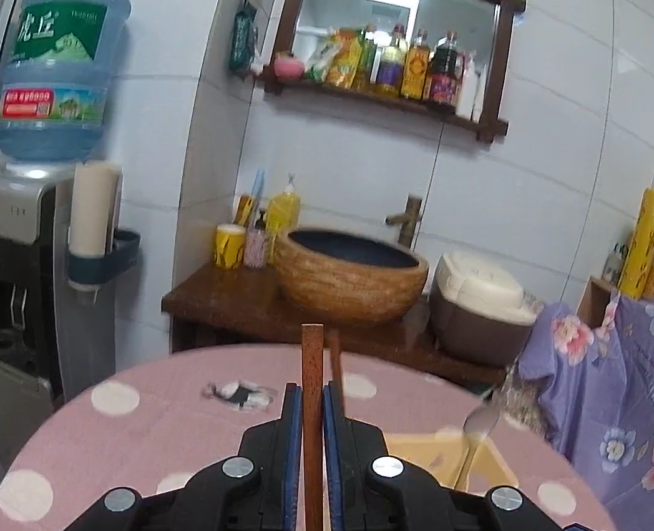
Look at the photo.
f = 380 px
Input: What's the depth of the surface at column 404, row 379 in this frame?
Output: 66.3 cm
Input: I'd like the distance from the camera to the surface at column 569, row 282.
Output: 118.2 cm
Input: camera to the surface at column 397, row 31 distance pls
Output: 95.7 cm
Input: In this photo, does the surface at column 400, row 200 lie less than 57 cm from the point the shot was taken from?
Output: No
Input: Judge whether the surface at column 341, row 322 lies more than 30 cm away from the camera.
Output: Yes
